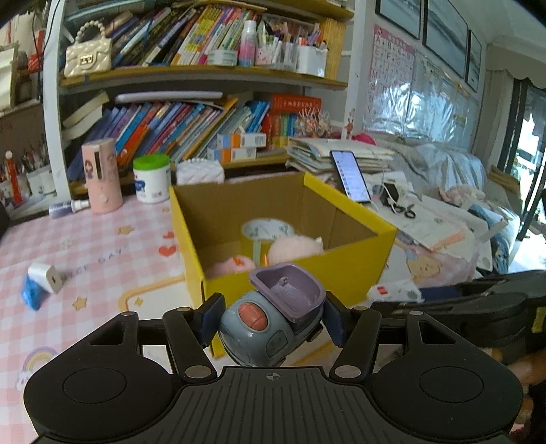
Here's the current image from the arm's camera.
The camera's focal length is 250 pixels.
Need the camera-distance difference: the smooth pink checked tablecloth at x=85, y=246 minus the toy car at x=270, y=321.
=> Approx. 280 mm
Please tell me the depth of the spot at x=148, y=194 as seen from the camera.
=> Approx. 531 mm
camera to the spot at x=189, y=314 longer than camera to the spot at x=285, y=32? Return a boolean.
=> False
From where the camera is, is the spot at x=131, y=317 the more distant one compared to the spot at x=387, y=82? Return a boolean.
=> False
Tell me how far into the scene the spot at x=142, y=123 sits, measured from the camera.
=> Approx. 587 mm
